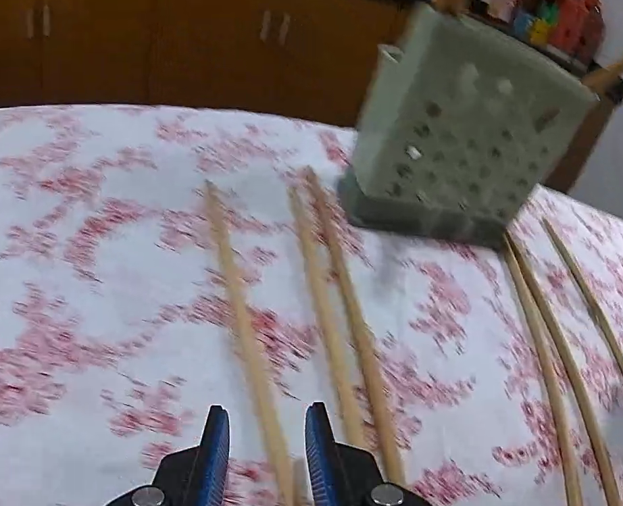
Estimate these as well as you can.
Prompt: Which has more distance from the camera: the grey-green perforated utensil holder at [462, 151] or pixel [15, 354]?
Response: grey-green perforated utensil holder at [462, 151]

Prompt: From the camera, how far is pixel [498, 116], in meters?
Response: 0.220

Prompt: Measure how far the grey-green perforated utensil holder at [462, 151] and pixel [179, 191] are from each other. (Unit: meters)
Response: 0.173

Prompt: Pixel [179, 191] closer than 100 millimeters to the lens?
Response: nope

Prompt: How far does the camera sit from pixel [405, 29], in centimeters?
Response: 125.2

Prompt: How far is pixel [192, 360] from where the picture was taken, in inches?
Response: 6.4

